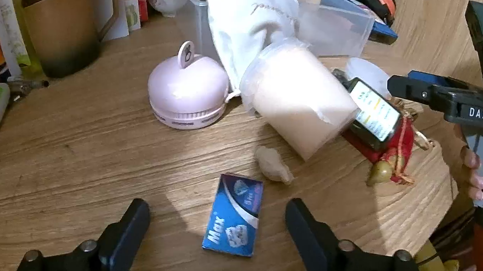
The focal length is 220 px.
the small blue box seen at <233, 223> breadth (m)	0.030
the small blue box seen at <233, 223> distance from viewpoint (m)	0.129
